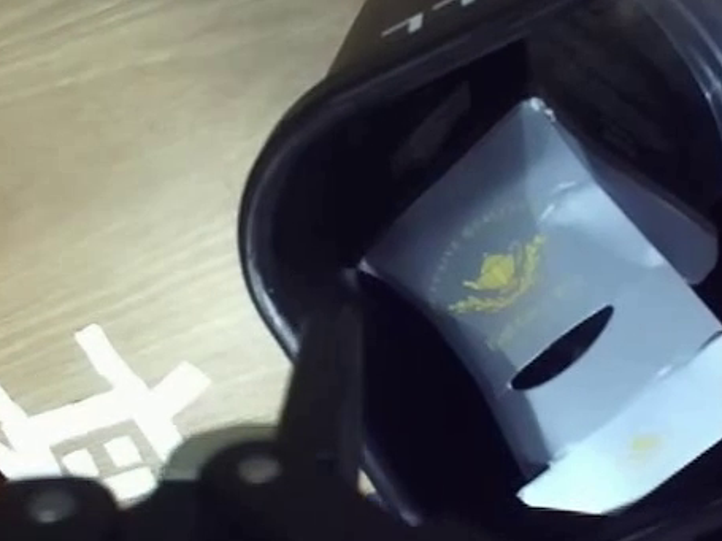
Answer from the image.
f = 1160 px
Between the pale grey box at [518, 275] and the spot at [168, 389], the nearer to the camera turns out to be the pale grey box at [518, 275].
Between the spot at [370, 91] and the spot at [167, 529], the nearer to the camera turns out to be the spot at [167, 529].
Between the spot at [207, 527] and the spot at [265, 191], the nearer to the camera turns out to be the spot at [207, 527].
Relative to the camera, the spot at [665, 540] sits at a depth of 24.2 centimeters.
